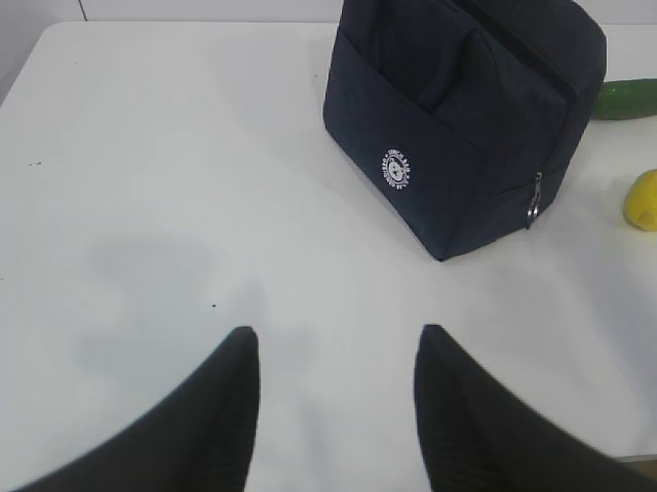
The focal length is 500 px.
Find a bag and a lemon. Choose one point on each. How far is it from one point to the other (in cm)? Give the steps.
Bag: at (459, 101), depth ≈ 36.0 cm
Lemon: at (640, 210), depth ≈ 46.8 cm
Offset across the image ≈ 20.7 cm
Depth offset = 46.8 − 36.0 = 10.8 cm
Total distance = √(offset across the image² + depth offset²) = √(20.7² + 10.8²) = 23.3 cm
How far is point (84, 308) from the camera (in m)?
0.394
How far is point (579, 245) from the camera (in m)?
0.460
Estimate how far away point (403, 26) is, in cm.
38.4
